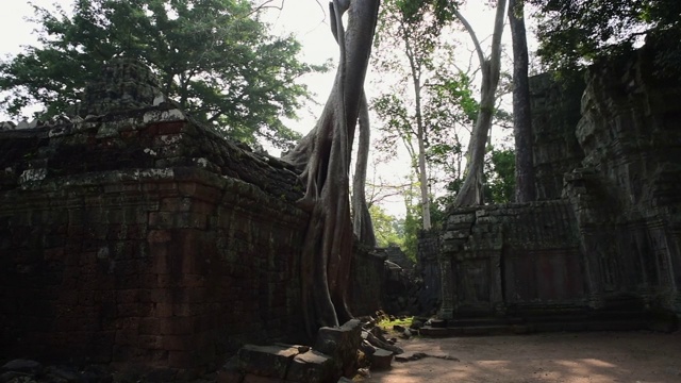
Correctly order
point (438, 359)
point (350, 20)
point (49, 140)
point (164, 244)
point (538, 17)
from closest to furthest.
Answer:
point (164, 244), point (49, 140), point (438, 359), point (350, 20), point (538, 17)

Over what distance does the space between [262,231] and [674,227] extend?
22.6 feet

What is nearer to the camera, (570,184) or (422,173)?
(570,184)

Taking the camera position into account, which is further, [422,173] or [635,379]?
[422,173]

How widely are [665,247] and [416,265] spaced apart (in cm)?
1032

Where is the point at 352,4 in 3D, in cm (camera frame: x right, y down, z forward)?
(24, -361, 880)

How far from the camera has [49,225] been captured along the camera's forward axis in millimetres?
4660

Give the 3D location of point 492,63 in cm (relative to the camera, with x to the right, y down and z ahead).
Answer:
(480, -406, 1442)

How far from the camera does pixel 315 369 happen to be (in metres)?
3.84

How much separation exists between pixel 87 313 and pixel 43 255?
856 mm

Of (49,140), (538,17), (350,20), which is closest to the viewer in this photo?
(49,140)

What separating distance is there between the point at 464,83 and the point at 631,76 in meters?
9.68

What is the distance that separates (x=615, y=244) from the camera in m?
8.77

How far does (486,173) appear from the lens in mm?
17422

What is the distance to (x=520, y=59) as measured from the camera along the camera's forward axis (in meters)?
13.0

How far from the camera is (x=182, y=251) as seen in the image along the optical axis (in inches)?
166

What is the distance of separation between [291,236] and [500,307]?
5.02 m

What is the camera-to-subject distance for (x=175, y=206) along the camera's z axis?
4.27 m

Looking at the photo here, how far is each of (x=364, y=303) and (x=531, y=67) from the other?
16.6m

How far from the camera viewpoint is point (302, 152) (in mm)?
8227

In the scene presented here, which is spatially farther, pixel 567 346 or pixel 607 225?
pixel 607 225

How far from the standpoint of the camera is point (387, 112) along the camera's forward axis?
18531mm

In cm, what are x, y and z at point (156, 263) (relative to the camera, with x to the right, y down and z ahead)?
(-169, 66, 420)
